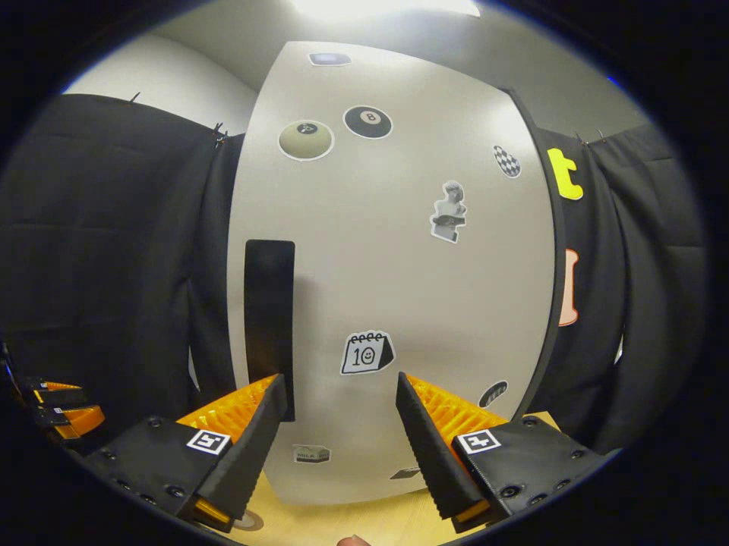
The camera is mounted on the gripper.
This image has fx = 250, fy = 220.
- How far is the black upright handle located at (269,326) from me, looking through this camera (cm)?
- 13.7 cm
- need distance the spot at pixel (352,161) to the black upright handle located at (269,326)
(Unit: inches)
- 6.0 in
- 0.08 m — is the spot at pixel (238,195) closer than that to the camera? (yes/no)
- no
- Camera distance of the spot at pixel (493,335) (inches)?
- 8.5 in
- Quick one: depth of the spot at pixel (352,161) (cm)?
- 17.8 cm
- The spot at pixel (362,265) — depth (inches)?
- 7.1 in
